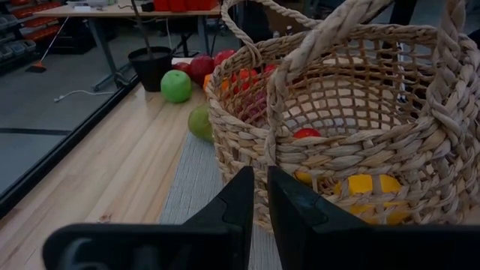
right shift needed to reach the basket seen at (360, 150)? (Y/N)
Answer: Y.
if the hand moves 30 mm straight ahead, does it still fall short of the basket seen at (360, 150)
(Y/N)
Answer: Y.
